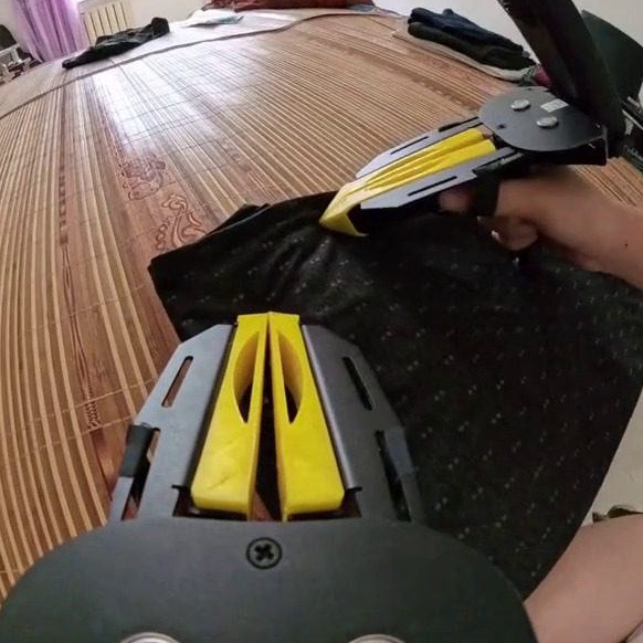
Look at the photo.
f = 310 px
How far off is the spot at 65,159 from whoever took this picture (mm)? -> Depth: 339 mm.
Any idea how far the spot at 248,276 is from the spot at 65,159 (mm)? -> ~419 mm
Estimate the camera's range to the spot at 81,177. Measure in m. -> I'd say 0.317 m.
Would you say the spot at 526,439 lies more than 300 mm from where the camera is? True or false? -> false
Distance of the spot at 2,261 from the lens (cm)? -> About 23.6 cm.
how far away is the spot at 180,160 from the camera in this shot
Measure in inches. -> It's roughly 13.3 in from the lens.
